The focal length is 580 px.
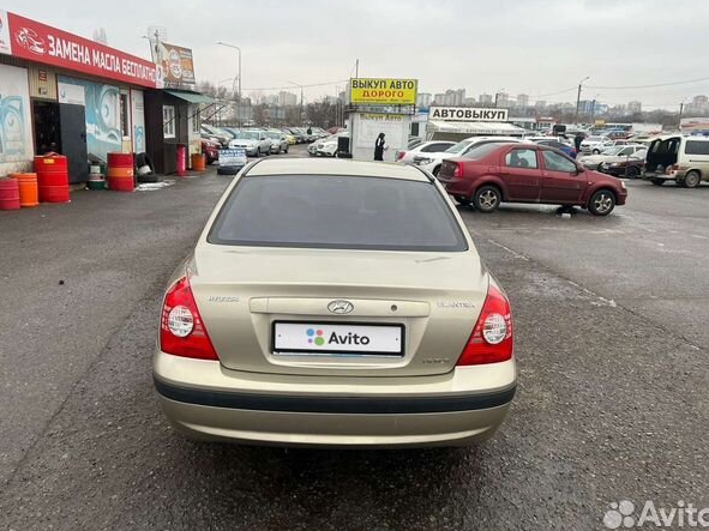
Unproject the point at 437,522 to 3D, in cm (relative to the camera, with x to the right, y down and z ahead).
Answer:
(39, 120, 271)

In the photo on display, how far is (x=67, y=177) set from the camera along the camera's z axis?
13778 mm

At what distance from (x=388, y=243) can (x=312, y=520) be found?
1.44m

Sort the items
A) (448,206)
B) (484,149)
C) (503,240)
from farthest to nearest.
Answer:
(484,149) > (503,240) > (448,206)

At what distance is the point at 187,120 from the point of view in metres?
24.2

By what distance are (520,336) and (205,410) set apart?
341 cm

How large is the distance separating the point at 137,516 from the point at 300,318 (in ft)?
3.91

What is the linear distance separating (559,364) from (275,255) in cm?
280

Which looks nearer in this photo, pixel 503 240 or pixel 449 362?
pixel 449 362

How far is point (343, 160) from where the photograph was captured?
4387mm

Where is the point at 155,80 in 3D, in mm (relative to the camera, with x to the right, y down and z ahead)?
(-6973, -6469, 19962)

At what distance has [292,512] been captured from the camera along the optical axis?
273 centimetres

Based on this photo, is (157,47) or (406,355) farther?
(157,47)

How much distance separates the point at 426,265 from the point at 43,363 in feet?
10.1

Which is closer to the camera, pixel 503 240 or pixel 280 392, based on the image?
pixel 280 392

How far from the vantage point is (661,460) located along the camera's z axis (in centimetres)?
330

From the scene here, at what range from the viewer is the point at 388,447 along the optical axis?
2.57m

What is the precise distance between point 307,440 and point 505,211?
41.3 ft

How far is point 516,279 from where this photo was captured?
7.31m

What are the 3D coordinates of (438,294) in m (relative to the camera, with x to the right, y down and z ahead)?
(0.38, 0.13, 2.61)

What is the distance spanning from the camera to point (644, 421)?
3.75 metres

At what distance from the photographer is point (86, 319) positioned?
17.2 feet

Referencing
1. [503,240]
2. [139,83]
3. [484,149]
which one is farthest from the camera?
[139,83]
